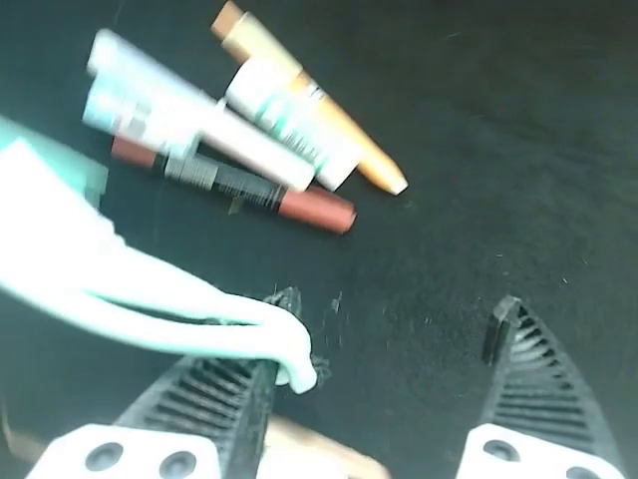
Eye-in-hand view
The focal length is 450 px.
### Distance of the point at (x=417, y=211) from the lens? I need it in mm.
268 mm

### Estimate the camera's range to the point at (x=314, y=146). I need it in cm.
26.9 cm

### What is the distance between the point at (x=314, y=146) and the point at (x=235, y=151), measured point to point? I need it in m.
0.047 m

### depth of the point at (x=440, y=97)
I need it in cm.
27.3 cm

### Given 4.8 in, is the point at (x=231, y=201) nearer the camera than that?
nope

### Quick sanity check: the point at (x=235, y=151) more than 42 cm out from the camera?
nope

